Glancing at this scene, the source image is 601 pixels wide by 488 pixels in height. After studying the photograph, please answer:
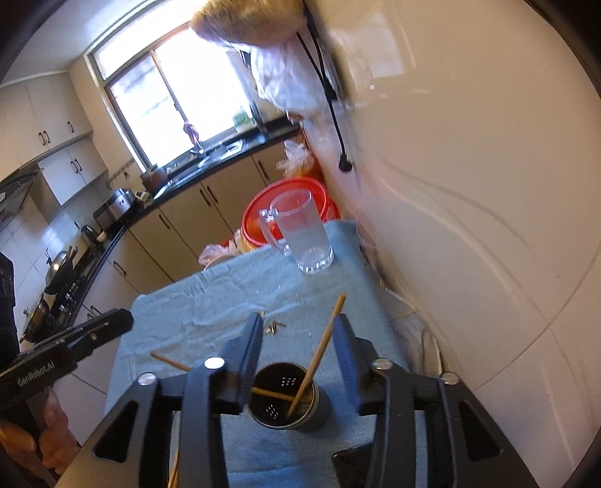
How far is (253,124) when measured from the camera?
1.610 meters

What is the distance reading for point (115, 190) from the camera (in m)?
1.642

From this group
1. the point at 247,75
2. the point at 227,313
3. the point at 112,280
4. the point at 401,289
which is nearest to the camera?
the point at 227,313

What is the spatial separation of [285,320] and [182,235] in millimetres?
1427

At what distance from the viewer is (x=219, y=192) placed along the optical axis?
1.394 metres

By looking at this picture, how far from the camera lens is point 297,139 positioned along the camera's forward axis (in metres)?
1.224

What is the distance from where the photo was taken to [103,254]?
43.95 inches

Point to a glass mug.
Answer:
[301, 235]

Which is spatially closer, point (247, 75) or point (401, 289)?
point (401, 289)

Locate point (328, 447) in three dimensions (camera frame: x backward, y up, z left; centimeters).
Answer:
(-22.9, -24.9, -4.3)

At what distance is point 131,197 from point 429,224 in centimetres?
206.0

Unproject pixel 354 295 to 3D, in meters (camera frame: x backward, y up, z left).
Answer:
(-0.395, -0.062, -0.104)

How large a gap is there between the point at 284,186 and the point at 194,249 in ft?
3.462

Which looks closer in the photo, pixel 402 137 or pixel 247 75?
pixel 402 137

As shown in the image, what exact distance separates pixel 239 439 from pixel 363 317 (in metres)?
0.284

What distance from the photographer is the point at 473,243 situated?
209 millimetres

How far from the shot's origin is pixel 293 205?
424 mm

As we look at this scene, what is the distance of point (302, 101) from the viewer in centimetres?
46.6

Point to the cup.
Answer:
(285, 405)
